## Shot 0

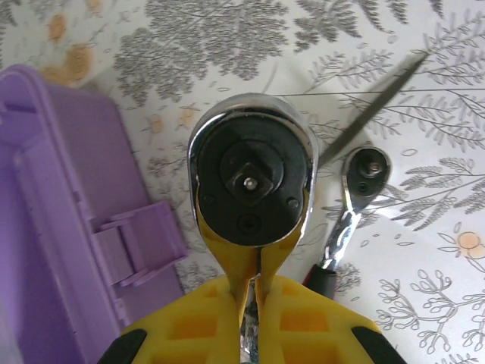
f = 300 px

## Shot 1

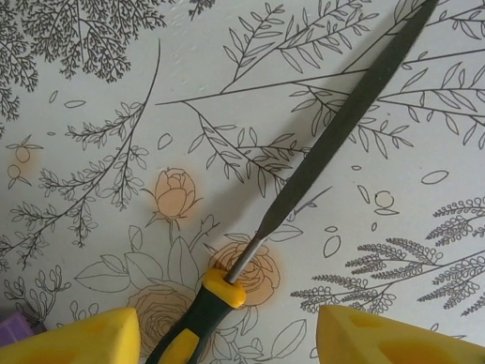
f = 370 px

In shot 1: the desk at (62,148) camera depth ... 14.2 cm
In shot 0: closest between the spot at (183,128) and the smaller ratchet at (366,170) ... the smaller ratchet at (366,170)
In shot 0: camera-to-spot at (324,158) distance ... 19.3 cm
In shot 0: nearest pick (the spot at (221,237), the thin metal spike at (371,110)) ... the spot at (221,237)
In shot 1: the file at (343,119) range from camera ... 11.9 cm
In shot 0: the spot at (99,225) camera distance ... 17.9 cm
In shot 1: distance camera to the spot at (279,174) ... 12.8 cm
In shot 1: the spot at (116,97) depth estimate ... 13.4 cm
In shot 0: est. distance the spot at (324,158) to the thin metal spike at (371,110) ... 4.1 cm
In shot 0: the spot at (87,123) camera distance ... 20.4 cm
